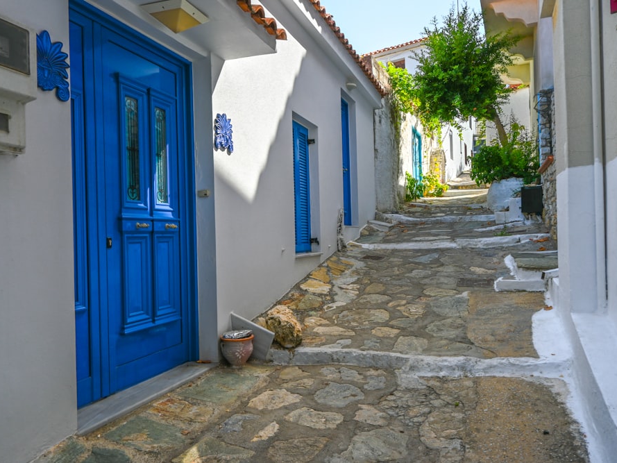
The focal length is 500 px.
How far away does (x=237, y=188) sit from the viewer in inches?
175

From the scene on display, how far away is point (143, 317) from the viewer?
3505mm

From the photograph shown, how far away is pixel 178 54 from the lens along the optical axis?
3.94 metres

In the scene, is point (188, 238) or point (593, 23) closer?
point (593, 23)

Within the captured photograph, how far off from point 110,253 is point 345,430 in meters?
1.83

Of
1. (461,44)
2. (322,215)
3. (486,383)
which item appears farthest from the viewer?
(461,44)

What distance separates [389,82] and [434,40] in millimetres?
1278

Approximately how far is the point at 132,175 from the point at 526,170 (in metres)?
7.98

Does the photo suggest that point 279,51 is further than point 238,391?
Yes

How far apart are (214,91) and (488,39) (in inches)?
327

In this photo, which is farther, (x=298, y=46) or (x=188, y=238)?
(x=298, y=46)

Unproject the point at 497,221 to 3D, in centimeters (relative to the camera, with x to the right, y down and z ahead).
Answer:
(326, -17, 861)

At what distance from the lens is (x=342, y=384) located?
3.58 meters

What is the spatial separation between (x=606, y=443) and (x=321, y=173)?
16.4ft

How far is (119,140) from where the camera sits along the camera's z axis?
335cm

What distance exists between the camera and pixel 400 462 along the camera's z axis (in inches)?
99.7

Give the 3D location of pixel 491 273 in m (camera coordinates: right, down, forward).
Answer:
(2.13, 0.49, 5.78)

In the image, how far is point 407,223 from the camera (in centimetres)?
979

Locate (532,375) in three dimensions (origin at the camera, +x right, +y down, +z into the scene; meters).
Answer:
(1.51, 0.97, 3.34)

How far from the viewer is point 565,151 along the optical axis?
3516 mm

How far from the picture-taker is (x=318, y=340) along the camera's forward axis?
4.34m

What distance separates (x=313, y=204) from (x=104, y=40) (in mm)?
3737

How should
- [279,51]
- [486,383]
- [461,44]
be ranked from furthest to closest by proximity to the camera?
[461,44] → [279,51] → [486,383]
